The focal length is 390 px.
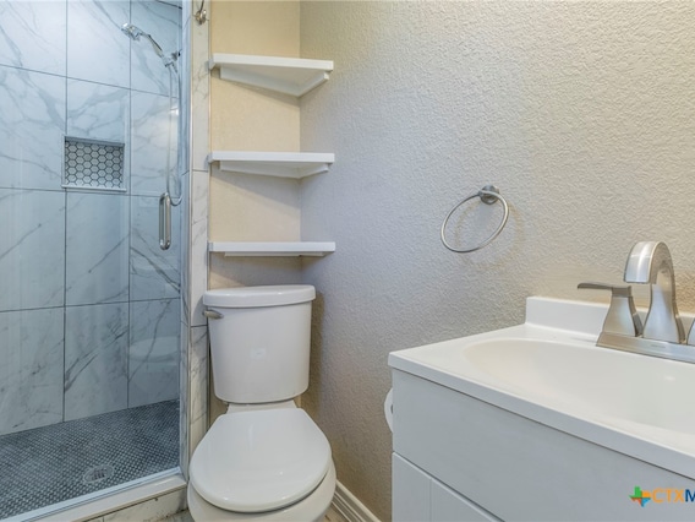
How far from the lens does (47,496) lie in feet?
4.55

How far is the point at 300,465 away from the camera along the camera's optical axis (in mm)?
1049

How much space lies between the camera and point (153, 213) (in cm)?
208

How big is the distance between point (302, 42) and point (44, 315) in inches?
68.9

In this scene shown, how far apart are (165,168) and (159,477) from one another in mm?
1454

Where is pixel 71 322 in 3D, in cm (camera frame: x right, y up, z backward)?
(-137, -31, -195)

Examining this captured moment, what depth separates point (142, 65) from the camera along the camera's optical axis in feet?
6.72

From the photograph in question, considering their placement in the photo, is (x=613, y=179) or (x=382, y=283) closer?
(x=613, y=179)

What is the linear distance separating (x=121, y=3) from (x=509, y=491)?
2.55 m

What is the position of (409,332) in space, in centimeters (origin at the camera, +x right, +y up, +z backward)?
(18, -21, -118)

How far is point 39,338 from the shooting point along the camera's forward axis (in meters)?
1.87

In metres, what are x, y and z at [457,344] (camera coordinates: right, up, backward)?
(0.20, -0.15, -0.71)

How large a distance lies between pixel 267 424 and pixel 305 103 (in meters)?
1.26

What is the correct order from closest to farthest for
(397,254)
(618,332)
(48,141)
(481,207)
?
(618,332)
(481,207)
(397,254)
(48,141)

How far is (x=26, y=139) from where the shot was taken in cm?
181

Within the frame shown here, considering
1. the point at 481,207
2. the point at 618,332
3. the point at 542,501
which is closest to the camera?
the point at 542,501

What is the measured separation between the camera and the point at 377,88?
4.24 feet

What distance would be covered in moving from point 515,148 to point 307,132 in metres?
0.96

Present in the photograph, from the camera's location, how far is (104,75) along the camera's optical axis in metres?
1.97

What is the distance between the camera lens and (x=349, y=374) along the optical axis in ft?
4.63

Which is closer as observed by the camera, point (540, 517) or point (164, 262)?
point (540, 517)

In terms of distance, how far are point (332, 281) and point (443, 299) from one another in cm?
54

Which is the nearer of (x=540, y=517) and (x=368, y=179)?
(x=540, y=517)
